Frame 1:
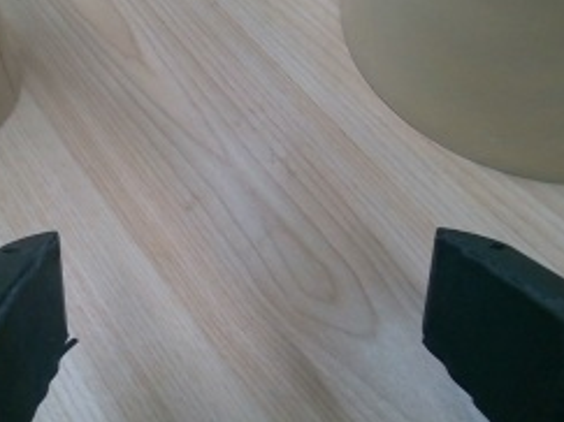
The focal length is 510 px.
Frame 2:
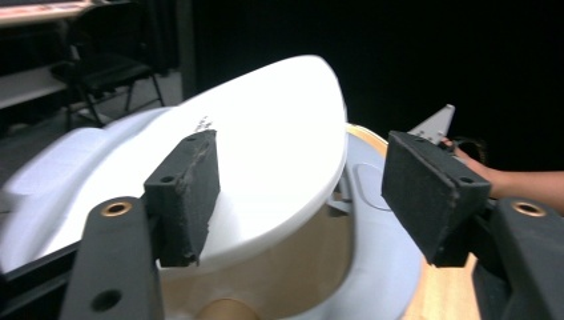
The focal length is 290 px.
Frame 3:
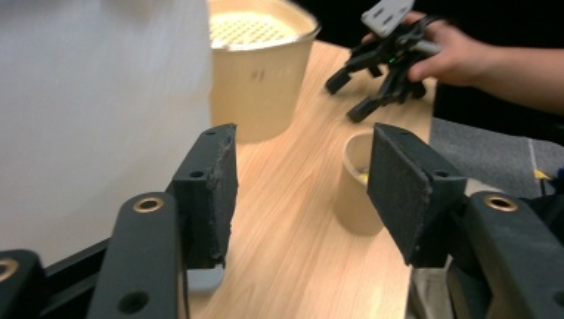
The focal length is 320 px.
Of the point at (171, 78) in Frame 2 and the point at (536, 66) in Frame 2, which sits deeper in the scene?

The point at (171, 78) in Frame 2

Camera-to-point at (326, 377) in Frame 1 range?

13.2 cm

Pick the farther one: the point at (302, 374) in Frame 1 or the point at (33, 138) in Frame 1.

The point at (33, 138) in Frame 1

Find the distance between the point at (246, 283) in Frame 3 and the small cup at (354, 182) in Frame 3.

12.5 cm

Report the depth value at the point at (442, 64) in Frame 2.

70.1 cm

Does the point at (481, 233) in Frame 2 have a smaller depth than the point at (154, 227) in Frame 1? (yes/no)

Yes

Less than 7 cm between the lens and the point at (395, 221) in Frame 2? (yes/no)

No

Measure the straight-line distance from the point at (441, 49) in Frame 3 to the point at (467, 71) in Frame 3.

4.6 cm

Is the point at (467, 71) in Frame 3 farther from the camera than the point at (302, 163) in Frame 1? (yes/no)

Yes

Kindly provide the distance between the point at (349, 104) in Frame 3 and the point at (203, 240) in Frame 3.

43.1 cm

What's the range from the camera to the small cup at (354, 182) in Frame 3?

26.6 cm

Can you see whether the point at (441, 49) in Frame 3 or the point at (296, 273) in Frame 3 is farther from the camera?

The point at (441, 49) in Frame 3

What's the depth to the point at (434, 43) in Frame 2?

69.0 cm

